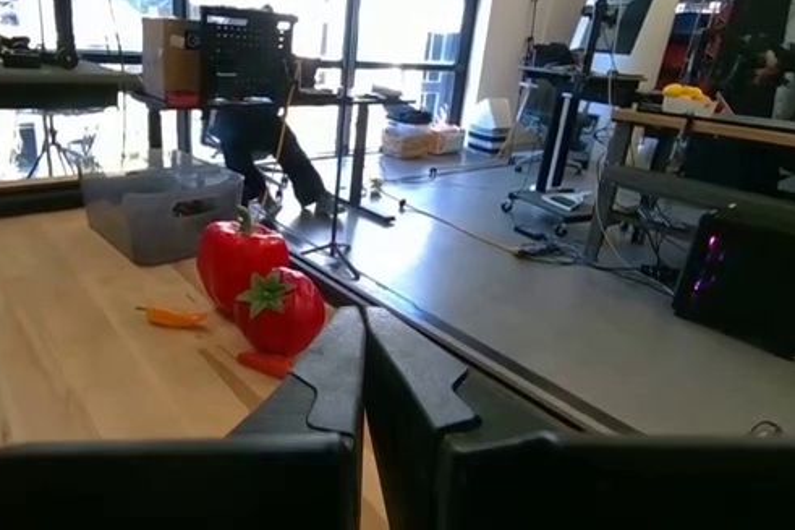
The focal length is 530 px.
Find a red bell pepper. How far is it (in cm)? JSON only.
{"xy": [243, 248], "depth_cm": 45.1}
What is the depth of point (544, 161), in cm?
384.8
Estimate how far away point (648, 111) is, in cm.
260.3
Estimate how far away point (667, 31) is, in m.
3.309
